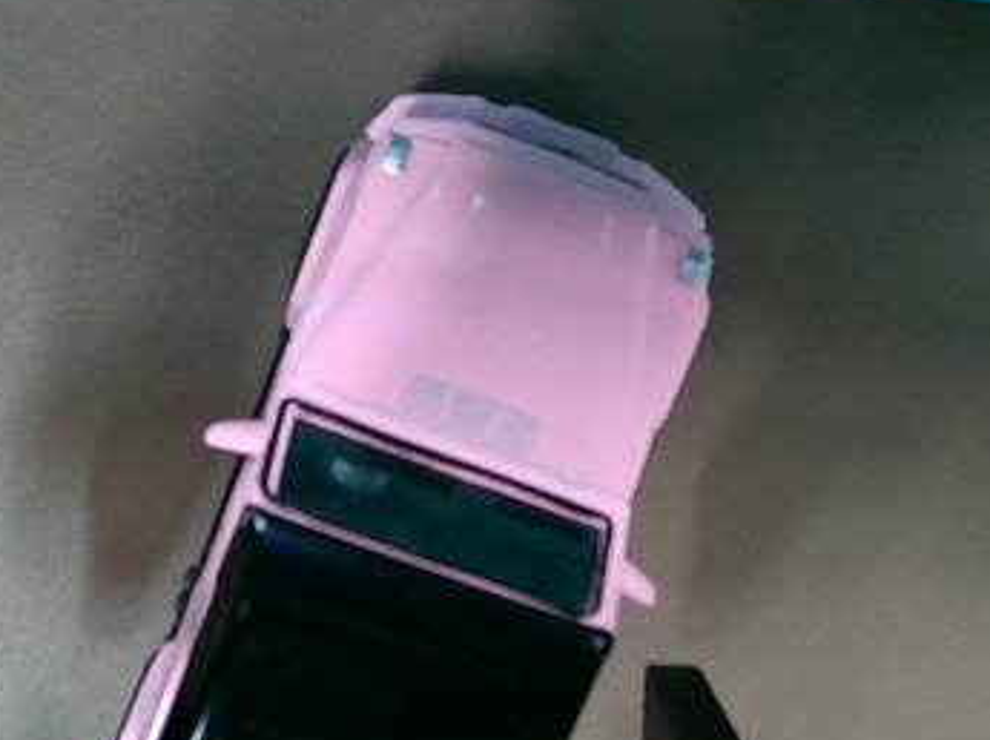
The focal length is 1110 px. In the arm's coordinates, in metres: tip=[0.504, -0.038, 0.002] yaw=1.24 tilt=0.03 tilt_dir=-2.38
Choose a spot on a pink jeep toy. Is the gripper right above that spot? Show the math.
Pink jeep toy: pixel (357, 701)
Where the gripper would land: (326, 686)
Offset right in the image ≈ 0.006 m
Offset up in the image ≈ 0.018 m
Image right, in the arm's axes = (cos(yaw), sin(yaw)) = (cos(1.24), sin(1.24)) = (0.325, 0.946)
Image up, in the arm's axes = (-sin(yaw), cos(yaw)) = (-0.946, 0.325)
Move = offset right × image right + offset up × image up = 0.006 × (0.325, 0.946) + 0.018 × (-0.946, 0.325) = (-0.015, 0.012) m
Goal = tip + move = (0.504, -0.038) + (-0.015, 0.012) = (0.489, -0.026) m
Distance to move = √((-0.015)² + 0.012²) = 0.019 m
Lined up (within 0.02 m)? 0.019 < 0.02, so yes
